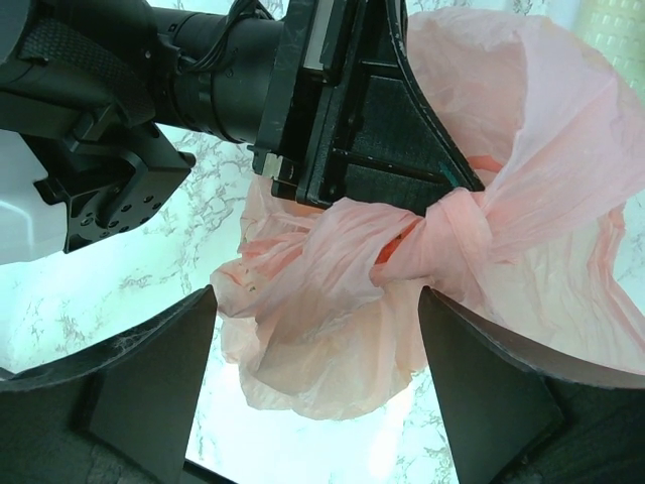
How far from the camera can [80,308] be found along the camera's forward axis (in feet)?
1.398

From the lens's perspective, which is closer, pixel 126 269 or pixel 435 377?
pixel 435 377

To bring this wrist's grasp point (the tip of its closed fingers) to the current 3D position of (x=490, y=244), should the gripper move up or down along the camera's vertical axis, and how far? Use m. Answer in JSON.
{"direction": "up", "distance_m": 0.020}

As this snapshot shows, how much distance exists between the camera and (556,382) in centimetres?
6.5

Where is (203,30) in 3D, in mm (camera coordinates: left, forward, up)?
(52, 173, 94)

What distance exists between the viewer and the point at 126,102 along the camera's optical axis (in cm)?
16.3

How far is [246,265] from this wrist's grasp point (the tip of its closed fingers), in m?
0.035

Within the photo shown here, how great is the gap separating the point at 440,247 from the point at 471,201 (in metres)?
0.018

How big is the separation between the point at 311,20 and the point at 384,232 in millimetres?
86

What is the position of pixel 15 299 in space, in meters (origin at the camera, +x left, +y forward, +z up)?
(0.345, 0.441, -0.065)

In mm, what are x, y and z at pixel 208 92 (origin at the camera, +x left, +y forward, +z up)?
(50, 173, 66)

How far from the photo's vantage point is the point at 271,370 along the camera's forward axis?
0.518 ft

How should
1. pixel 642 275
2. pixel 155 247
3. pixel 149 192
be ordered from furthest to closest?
1. pixel 155 247
2. pixel 642 275
3. pixel 149 192

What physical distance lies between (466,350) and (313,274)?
5.8cm

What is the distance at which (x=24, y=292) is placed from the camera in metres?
0.439

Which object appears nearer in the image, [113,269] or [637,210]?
[637,210]

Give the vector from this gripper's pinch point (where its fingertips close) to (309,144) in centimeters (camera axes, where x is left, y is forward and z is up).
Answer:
(0.2, 1.1, 6.1)

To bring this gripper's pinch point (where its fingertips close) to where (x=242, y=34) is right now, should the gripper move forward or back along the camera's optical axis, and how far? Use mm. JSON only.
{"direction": "forward", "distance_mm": 18}

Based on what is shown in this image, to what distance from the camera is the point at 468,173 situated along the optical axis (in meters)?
0.153

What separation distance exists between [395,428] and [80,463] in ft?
1.145

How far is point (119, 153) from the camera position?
194 millimetres

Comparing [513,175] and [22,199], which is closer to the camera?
[513,175]

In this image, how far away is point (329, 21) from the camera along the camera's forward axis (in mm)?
147

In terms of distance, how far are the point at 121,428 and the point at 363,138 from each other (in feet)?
0.433

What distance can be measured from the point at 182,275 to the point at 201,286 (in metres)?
0.023

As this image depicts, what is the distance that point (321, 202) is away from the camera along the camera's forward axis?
0.532 ft

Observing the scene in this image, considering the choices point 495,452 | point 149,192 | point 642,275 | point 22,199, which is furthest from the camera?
point 642,275
